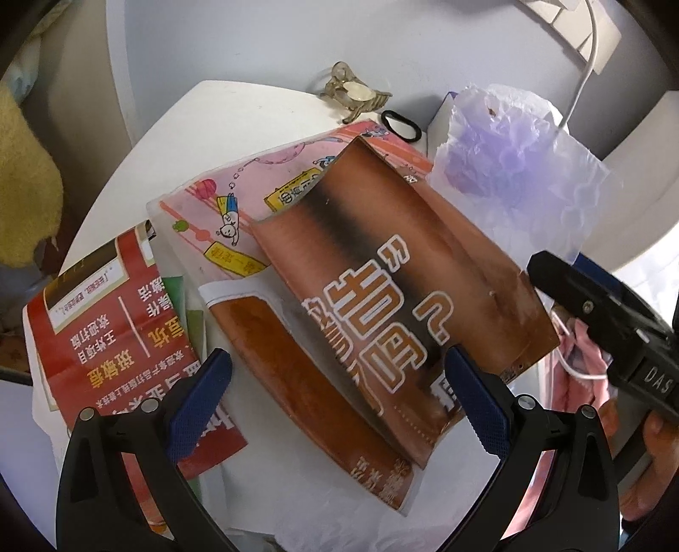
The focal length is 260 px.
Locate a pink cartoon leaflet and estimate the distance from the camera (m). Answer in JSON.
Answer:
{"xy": [238, 212], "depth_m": 0.137}

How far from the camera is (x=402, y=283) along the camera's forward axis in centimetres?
12.2

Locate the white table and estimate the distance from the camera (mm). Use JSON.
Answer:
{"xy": [212, 122], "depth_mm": 172}

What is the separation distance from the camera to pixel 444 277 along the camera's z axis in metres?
0.119

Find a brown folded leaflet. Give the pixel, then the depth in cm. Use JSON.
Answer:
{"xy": [382, 297], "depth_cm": 12.2}

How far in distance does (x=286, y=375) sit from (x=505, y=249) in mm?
167

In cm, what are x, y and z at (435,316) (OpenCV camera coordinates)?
(4.7, 1.9, 11.9)

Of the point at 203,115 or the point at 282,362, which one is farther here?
the point at 203,115

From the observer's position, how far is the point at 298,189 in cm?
15.0

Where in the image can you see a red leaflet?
(106,323)

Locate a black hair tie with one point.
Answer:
[401,125]

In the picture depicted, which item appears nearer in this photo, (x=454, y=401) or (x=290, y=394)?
(x=290, y=394)

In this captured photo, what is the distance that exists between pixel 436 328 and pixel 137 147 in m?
0.249

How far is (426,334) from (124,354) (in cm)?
14.7

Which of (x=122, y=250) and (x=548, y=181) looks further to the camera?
(x=548, y=181)

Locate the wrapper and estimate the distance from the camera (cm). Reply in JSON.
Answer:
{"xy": [522, 169], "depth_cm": 13.7}

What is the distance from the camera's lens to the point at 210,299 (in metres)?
0.094

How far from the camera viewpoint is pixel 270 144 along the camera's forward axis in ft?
0.576

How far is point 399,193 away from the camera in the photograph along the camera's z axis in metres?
0.119

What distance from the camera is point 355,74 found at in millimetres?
206

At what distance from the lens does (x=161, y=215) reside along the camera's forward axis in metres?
0.120

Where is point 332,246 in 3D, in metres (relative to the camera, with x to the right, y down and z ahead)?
(-0.002, -0.014, 0.125)

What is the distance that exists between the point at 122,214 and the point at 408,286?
0.179 metres
